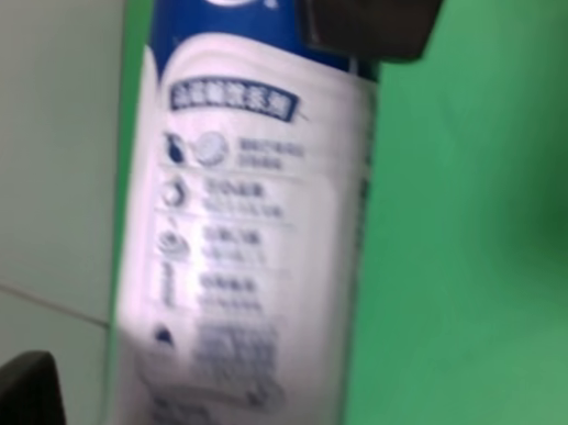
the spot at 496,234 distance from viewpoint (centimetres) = 33
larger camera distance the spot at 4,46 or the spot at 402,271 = spot at 4,46
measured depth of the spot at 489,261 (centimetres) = 33
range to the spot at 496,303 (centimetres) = 32
